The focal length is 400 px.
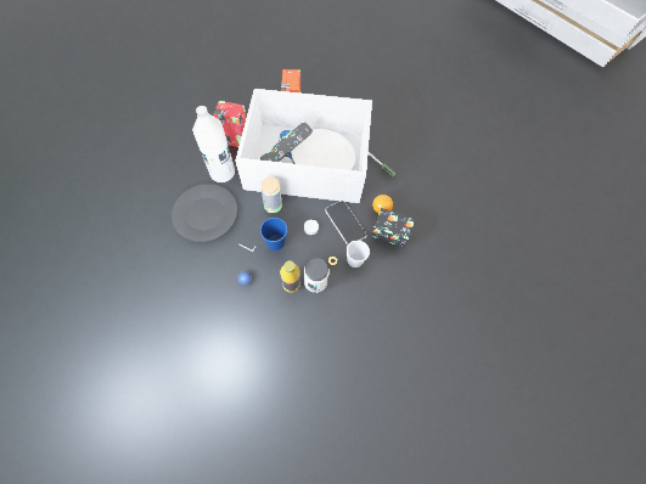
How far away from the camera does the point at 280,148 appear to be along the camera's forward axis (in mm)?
1288

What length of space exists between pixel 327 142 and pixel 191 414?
95.9cm

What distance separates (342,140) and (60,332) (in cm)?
108.2

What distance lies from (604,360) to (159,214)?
140.8cm

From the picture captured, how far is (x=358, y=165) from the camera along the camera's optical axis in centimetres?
140.2

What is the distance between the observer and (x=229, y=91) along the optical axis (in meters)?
1.527

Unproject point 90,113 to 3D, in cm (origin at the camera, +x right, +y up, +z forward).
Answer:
(-89.1, 49.3, 146.0)

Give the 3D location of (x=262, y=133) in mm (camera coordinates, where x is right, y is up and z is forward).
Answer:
(-226, 406, 1446)

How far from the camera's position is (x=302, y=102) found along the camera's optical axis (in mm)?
1336

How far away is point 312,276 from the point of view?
3.635 feet

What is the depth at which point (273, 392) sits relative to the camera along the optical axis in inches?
43.07

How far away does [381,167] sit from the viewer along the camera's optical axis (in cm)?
139.4

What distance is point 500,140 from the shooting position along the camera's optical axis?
147.3cm

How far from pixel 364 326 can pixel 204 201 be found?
2.176ft

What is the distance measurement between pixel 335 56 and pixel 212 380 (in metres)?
1.319

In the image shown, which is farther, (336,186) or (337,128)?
(337,128)

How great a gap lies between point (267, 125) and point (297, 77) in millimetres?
212

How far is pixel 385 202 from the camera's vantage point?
4.203 feet

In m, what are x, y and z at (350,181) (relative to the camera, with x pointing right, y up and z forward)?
(0.087, 0.189, 1.229)
